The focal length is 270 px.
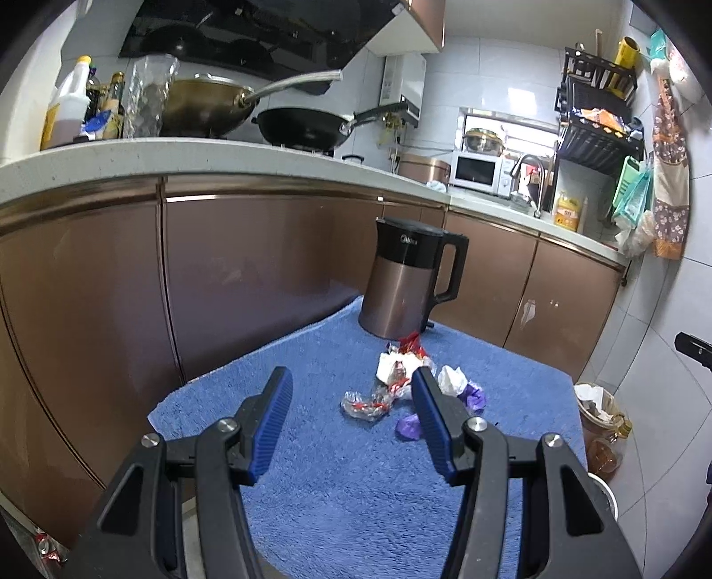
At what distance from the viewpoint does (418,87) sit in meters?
1.336

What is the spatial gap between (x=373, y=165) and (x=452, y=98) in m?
0.792

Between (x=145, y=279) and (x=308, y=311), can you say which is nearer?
(x=145, y=279)

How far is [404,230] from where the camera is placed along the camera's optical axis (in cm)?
49.8

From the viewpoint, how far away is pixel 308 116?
63.1 cm

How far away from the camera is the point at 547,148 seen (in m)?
1.225

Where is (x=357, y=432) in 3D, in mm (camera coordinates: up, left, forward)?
(-173, -6, 325)

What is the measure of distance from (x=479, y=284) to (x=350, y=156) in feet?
2.687

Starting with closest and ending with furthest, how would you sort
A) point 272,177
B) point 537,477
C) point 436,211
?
point 537,477, point 272,177, point 436,211

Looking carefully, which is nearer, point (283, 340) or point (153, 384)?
point (153, 384)

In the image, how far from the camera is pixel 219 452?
6.2 centimetres

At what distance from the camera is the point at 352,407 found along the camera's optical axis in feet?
1.141

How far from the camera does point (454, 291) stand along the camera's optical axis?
22.45 inches

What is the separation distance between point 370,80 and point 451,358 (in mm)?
1533

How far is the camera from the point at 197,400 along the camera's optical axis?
314 millimetres

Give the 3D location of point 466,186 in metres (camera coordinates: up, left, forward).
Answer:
(0.714, -0.727, 1.527)

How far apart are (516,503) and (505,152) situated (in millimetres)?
1835

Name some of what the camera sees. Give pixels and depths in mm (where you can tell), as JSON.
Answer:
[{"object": "blue towel", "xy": [338, 490], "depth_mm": 240}, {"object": "clear crumpled wrapper", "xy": [366, 404]}, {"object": "brown electric kettle", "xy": [407, 285], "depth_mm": 531}]
